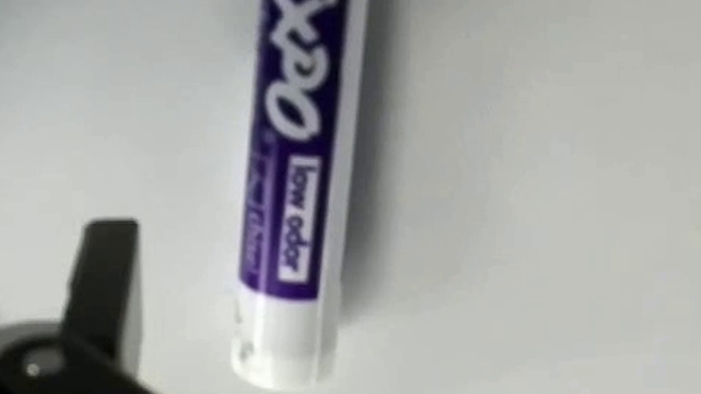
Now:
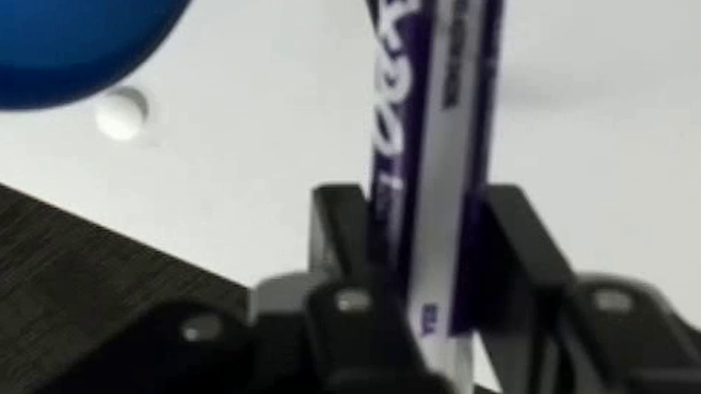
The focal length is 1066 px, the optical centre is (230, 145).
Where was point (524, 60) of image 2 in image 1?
out of view
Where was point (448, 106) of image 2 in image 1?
moved
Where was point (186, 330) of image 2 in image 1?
on the gripper
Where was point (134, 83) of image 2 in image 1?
out of view
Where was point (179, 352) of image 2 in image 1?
on the gripper
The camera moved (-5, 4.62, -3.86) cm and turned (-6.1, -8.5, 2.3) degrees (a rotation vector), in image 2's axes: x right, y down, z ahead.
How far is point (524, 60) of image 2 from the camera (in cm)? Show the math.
Same point in image 1: out of view, so can't triangulate
Depth by eye: about 24.8 cm
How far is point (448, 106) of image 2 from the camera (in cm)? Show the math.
Same point in image 1: it moved, so can't triangulate
Depth by eye: about 14.3 cm
